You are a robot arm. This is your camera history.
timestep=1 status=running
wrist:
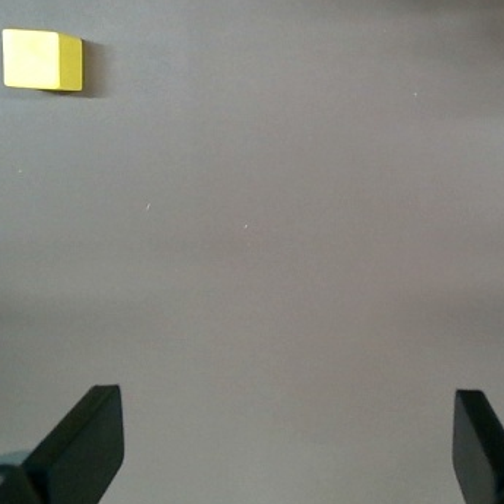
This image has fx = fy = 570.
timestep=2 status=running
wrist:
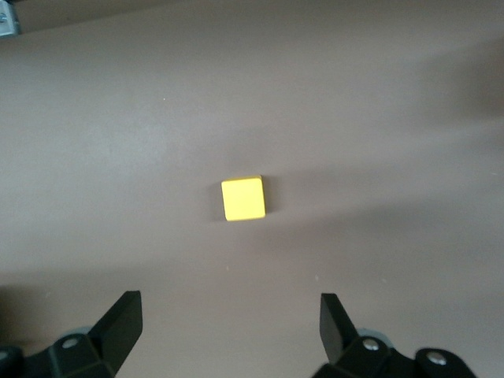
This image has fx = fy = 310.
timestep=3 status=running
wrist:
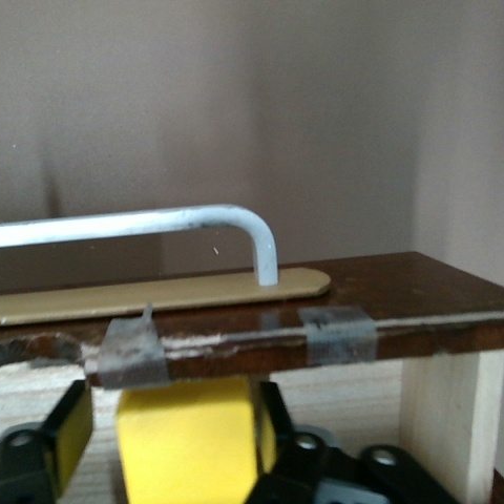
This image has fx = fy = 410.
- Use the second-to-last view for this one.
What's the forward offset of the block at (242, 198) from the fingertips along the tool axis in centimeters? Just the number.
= 21.5
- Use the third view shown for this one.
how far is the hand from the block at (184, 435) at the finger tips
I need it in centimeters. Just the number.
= 1.8
